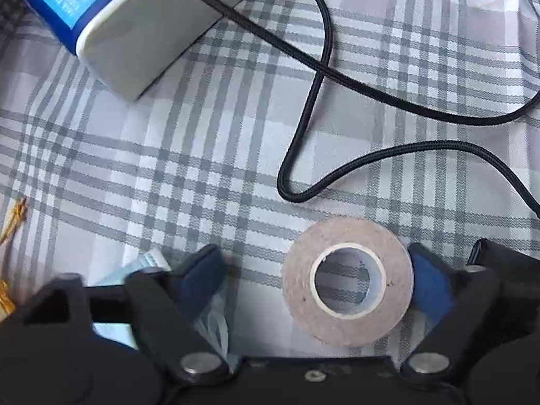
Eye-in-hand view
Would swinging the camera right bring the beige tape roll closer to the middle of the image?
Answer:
Yes
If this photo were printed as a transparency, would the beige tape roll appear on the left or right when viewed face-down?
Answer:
Left
